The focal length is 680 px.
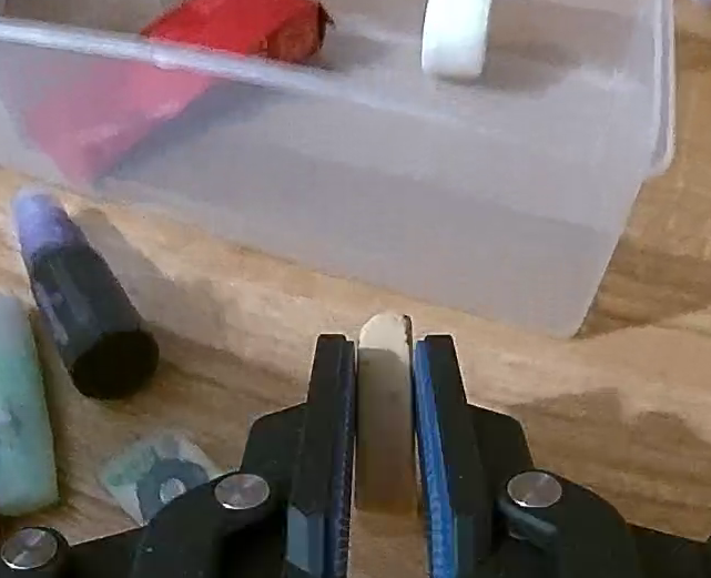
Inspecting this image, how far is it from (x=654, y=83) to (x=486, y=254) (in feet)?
0.21

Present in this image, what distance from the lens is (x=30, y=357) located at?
187 mm

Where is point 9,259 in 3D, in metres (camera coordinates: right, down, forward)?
(-0.125, -0.007, 0.226)

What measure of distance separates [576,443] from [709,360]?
0.05 metres

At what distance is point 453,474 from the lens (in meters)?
0.09

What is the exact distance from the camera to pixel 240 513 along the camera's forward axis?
3.13 inches

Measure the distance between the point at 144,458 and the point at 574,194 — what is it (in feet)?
0.41

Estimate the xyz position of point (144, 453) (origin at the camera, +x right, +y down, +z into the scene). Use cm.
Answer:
(-5.3, 4.3, 16.6)

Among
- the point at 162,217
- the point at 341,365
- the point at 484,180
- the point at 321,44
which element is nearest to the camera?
the point at 341,365

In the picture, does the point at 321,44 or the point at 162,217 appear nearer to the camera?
the point at 162,217

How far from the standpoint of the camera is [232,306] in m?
0.21

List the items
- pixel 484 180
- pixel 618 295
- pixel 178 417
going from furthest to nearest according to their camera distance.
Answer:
pixel 618 295 → pixel 178 417 → pixel 484 180

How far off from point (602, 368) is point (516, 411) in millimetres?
30

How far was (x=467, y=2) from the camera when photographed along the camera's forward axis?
0.25m

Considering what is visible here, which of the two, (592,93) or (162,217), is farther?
(592,93)

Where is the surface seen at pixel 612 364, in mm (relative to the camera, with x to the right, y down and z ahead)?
(75, 24, 192)

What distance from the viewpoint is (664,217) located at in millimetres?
230

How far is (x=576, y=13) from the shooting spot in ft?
0.89

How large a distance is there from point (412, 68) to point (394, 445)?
215 mm

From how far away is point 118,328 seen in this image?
0.17 metres

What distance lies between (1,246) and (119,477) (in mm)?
115

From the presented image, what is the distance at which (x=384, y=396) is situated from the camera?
0.394 ft

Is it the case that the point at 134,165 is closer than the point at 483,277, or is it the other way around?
the point at 483,277
